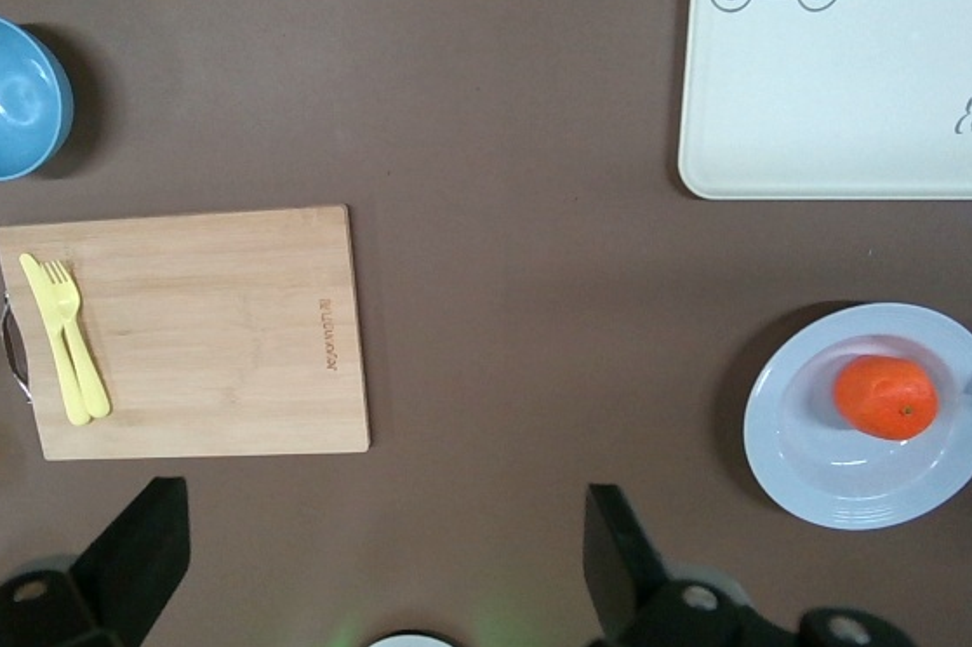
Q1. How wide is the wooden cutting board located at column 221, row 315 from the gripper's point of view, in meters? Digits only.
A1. 0.326

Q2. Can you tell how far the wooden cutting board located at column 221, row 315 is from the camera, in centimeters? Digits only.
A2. 62.6

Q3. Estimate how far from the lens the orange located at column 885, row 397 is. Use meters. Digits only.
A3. 0.573

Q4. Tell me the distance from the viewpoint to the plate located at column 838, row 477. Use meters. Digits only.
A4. 0.636

